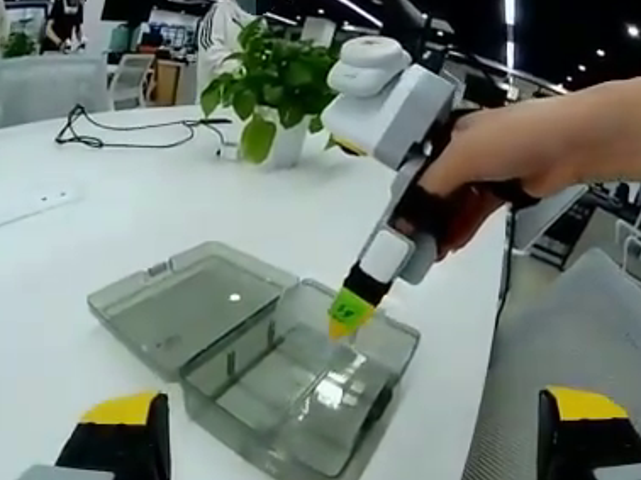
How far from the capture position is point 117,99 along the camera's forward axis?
2.302 meters

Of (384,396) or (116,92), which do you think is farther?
(116,92)

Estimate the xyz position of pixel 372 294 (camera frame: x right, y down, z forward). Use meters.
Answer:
(0.031, 0.033, 0.212)

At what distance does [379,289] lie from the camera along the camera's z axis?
210 millimetres

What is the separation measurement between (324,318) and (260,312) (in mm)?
72

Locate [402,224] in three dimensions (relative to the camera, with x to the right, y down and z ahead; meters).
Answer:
(0.046, -0.009, 0.196)

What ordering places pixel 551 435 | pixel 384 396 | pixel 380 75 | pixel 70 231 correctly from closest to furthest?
pixel 551 435, pixel 380 75, pixel 384 396, pixel 70 231

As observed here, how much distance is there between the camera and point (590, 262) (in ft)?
0.986

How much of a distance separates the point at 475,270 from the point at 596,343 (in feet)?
0.958

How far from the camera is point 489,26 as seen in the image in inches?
166.90

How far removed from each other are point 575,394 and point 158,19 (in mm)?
5791

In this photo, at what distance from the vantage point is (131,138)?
0.741m

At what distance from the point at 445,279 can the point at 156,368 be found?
391 mm

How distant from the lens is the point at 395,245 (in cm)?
19.3

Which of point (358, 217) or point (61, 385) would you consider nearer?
point (61, 385)

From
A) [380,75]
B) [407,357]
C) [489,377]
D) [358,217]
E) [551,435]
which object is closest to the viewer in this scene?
[551,435]

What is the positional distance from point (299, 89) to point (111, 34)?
338.4cm

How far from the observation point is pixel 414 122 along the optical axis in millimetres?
184

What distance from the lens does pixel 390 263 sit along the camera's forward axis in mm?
198

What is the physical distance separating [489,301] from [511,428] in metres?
0.230

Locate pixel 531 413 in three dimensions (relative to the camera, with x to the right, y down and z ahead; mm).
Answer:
(175, 148, 237)

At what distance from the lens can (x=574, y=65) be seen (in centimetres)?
415.0

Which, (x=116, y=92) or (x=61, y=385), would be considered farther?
(x=116, y=92)
